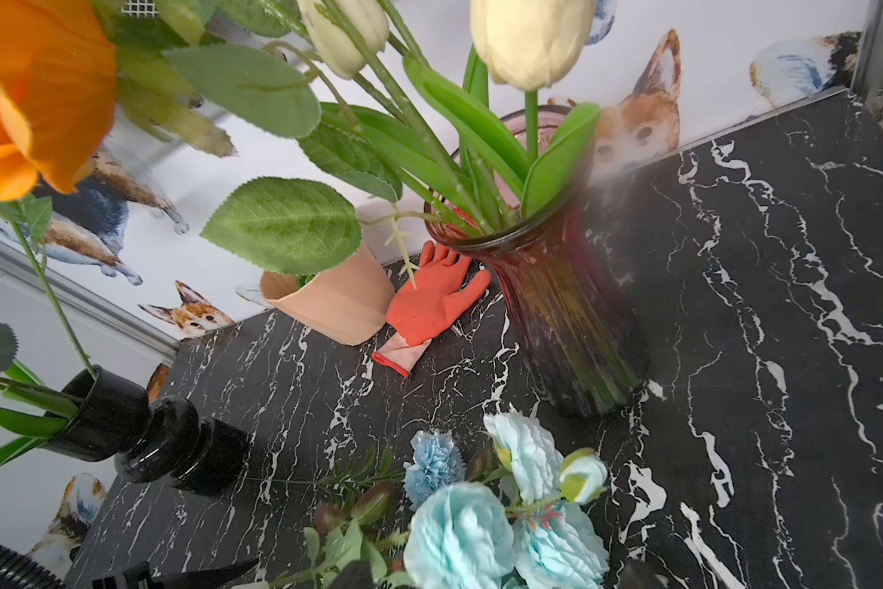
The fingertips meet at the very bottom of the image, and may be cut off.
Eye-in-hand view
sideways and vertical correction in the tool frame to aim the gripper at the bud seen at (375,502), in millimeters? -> Move the gripper 112 mm left and 188 mm down.
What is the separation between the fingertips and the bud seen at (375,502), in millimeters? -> My estimate: 300 mm.
